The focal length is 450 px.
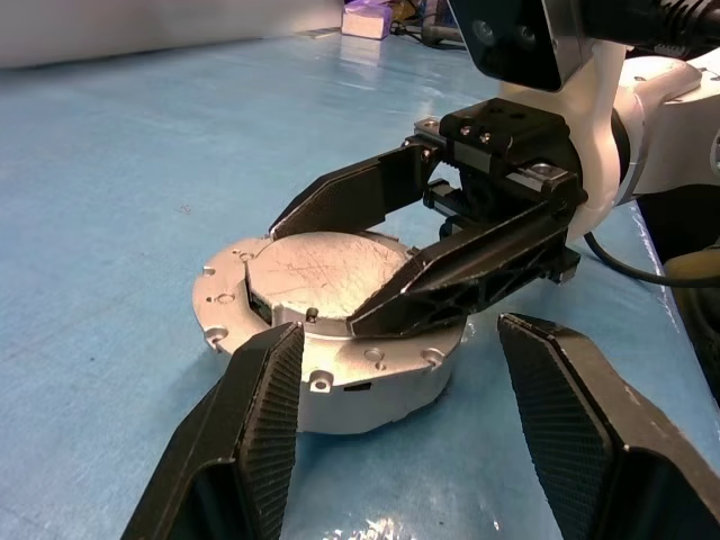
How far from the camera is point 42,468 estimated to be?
4.89 inches

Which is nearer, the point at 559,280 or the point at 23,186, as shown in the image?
the point at 559,280

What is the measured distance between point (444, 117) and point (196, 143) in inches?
8.93

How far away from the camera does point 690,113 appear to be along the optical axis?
0.179 meters

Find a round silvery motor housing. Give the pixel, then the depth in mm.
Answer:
(332, 336), 130 mm

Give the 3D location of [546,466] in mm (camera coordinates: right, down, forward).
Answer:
(35, 37, 83)

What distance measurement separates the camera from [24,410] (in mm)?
138

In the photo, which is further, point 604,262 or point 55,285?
point 604,262

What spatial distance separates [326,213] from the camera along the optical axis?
16.9cm

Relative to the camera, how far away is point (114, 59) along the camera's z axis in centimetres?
51.0

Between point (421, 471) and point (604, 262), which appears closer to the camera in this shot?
point (421, 471)

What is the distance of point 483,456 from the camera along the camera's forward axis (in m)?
0.142

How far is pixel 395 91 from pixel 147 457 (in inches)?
19.45

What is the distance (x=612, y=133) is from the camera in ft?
0.513

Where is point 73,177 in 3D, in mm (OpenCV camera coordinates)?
(-174, -57, 267)

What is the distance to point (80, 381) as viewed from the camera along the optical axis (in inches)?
5.84

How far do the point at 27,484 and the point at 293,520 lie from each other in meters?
0.073

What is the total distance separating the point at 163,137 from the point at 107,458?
0.267 metres
